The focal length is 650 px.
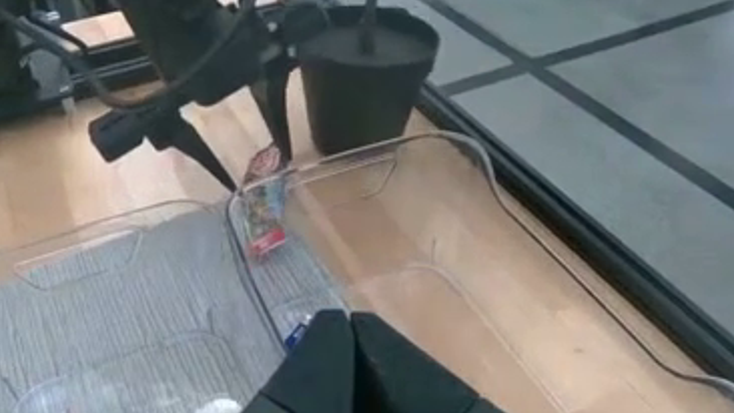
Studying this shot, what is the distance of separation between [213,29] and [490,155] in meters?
0.269

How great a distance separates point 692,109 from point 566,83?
38.9 centimetres

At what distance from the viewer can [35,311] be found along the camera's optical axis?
44.1 cm

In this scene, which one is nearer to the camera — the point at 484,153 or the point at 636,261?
the point at 636,261

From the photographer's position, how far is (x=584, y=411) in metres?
0.406

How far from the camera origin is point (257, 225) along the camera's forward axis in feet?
1.607

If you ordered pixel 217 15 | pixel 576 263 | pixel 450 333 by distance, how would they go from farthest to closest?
pixel 576 263
pixel 450 333
pixel 217 15

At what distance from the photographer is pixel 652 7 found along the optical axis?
2779 mm

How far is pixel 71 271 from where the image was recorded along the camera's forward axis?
0.472 meters

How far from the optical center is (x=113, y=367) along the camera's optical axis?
0.408 metres

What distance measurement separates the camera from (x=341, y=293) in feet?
1.536

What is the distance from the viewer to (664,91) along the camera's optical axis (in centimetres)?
229.1

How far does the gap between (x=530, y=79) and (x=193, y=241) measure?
2.016 meters

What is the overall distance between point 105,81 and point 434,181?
0.358 meters

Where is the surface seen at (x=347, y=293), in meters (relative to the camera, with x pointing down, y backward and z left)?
(0.063, -0.469, 0.015)

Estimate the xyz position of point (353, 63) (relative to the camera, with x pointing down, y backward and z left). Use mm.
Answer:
(-107, -496, 11)

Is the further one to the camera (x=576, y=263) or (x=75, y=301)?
(x=576, y=263)

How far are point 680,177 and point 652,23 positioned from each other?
3.207 ft

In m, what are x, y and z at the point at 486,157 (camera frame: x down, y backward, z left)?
(-0.041, -0.564, -0.097)

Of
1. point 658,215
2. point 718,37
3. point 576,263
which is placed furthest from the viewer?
point 718,37

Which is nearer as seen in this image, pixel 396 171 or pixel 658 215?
pixel 396 171

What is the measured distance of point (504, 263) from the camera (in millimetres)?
497

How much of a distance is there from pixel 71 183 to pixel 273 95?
0.220m
